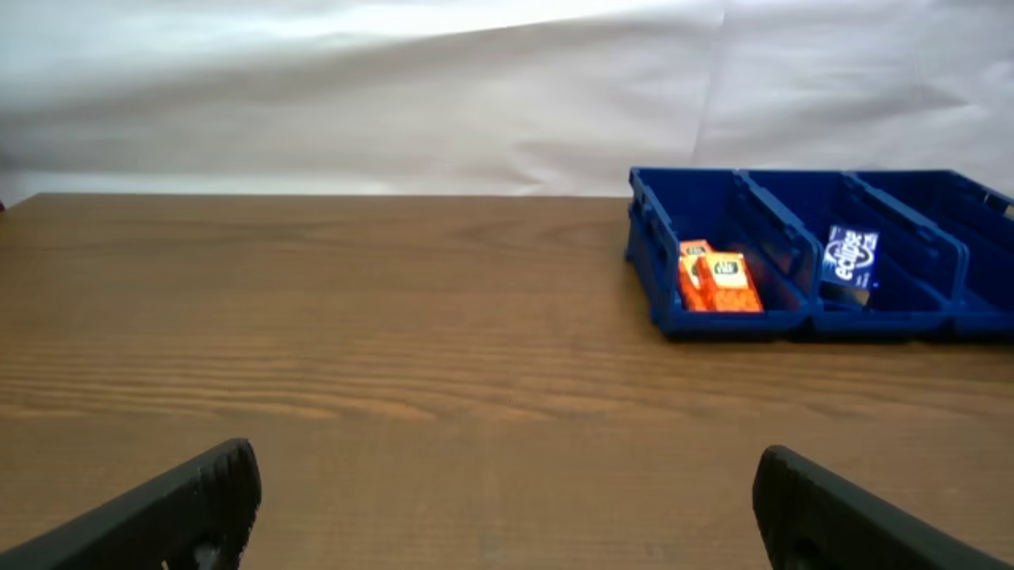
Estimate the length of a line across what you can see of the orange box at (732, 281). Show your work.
Physical span ≈ 3.6 cm
Endpoints: (701, 287), (751, 279)
Span in pixels = √((751 − 701)² + (287 − 279)²) = 51 px
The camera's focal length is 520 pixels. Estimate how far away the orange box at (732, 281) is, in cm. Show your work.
Depth = focal length × physical span / span in pixels = 520 × 3.6 / 51 = 36.7 cm
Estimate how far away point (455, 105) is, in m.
0.540
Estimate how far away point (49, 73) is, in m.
0.530
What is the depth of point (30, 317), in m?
0.412
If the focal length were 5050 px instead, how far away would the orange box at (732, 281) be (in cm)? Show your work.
Depth = focal length × physical span / span in pixels = 5050 × 3.6 / 51 = 356.5 cm
